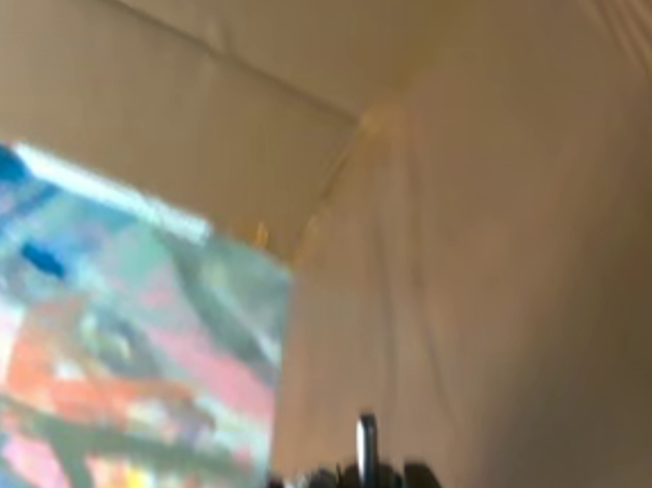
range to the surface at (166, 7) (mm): 725
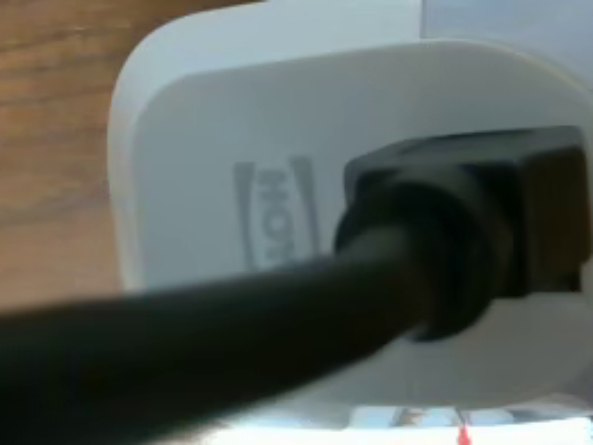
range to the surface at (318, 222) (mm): 76
